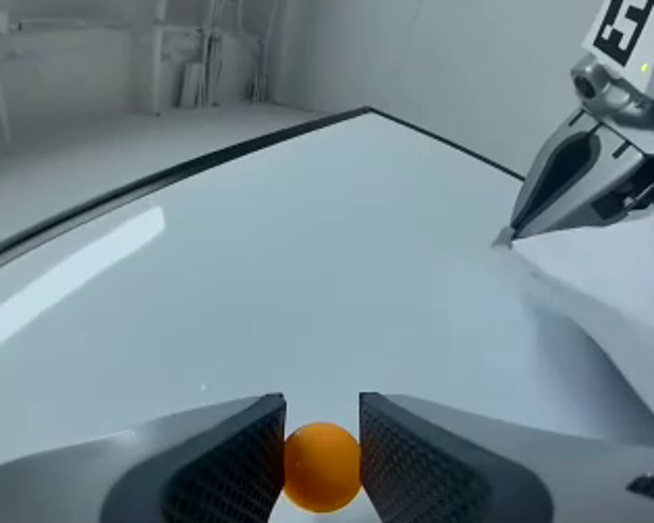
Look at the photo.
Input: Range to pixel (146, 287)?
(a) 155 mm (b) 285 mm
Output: a
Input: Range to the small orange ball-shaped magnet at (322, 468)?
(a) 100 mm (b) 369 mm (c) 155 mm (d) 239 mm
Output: a
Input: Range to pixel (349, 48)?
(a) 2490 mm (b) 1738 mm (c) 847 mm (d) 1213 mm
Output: b
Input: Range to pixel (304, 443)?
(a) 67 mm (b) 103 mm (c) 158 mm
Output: b
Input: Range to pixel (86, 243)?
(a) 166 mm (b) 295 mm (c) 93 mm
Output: a
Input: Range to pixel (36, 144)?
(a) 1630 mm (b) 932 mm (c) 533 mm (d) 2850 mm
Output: b
